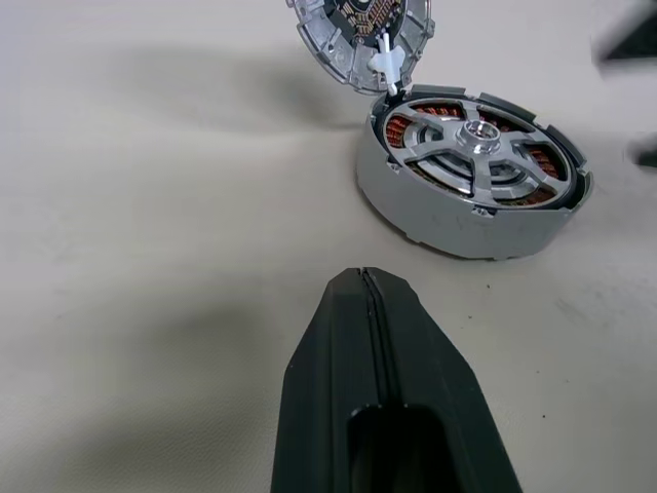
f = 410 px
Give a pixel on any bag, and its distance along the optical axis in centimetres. No bag in this image
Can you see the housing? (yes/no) Yes
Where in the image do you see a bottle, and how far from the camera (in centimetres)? Not visible
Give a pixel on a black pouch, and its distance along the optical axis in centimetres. No black pouch in this image
